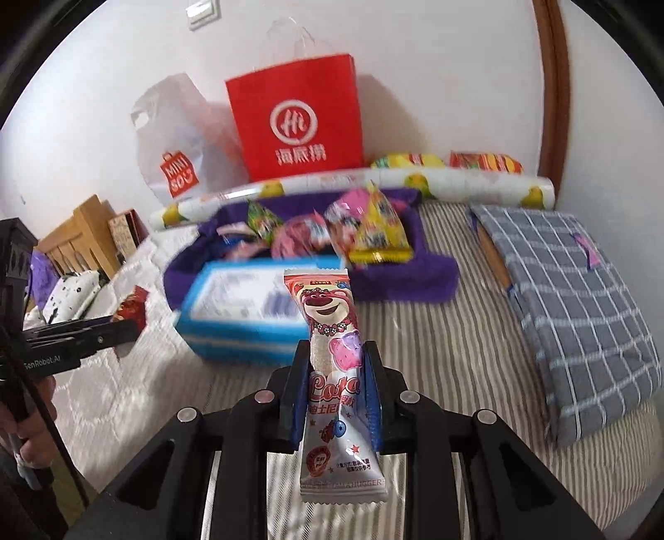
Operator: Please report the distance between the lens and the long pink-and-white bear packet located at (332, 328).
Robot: 11.7 centimeters
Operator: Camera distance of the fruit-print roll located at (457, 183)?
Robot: 37.8 centimeters
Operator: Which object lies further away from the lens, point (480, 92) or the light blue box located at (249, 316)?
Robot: point (480, 92)
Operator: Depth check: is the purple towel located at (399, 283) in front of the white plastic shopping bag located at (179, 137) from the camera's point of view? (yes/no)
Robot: yes
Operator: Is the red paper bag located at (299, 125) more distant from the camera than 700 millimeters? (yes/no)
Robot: no
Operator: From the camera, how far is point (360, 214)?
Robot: 31.1 centimeters
